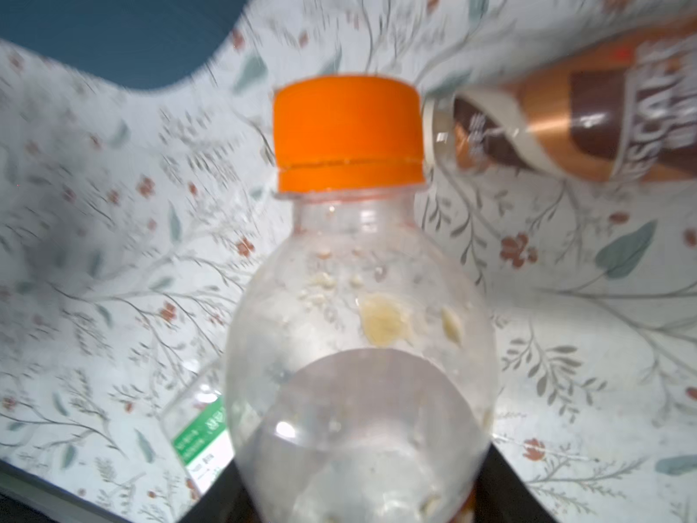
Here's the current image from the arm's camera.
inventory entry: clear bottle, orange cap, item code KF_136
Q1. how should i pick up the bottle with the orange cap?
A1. grip its body gently, don't crush it

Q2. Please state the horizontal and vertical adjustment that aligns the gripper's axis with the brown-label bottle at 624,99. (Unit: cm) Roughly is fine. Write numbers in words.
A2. right: nine centimetres, then up: nine centimetres

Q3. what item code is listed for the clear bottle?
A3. the item code listed is KF_136.

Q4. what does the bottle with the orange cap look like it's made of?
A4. it looks like clear plastic.

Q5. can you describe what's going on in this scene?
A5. a clear bottle with an orange cap is right in front of the camera, over a white surface patterned with leaves and small reddish flowers. a bottle with a brown label lies on its side at the upper right, and something with a green and white label is partly hidden behind the clear bottle. part of a dark blue object shows at the top left.

